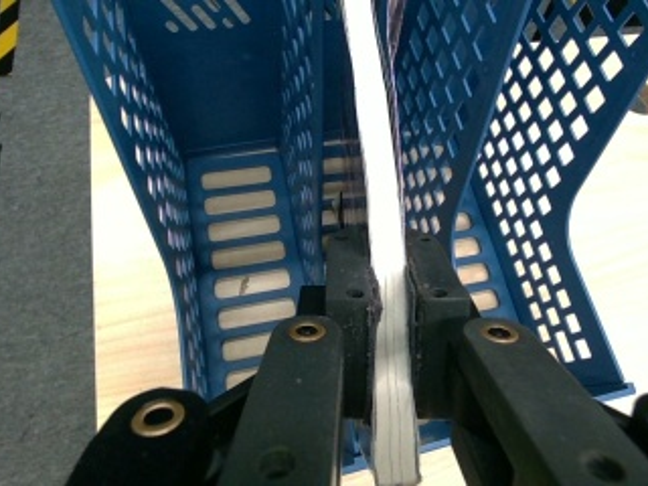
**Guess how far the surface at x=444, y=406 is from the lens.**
8.4 cm

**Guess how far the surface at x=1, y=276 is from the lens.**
96.1 cm

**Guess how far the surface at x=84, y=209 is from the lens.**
102.6 cm

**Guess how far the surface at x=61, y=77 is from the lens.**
115.7 cm

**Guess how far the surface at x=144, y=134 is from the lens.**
23.0 cm

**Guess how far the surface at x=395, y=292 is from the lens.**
9.1 cm

